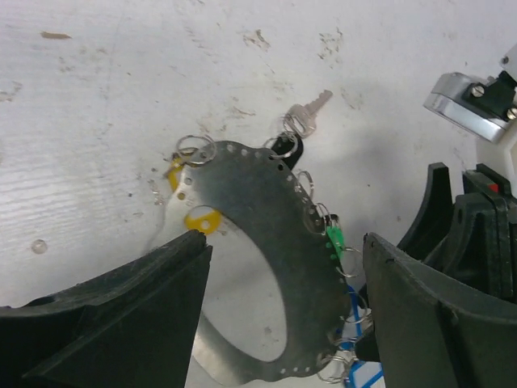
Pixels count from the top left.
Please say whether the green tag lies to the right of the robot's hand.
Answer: yes
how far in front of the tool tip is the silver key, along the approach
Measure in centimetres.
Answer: 13.5
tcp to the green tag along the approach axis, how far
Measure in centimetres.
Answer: 6.5
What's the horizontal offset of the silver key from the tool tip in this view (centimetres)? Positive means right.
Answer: +0.8
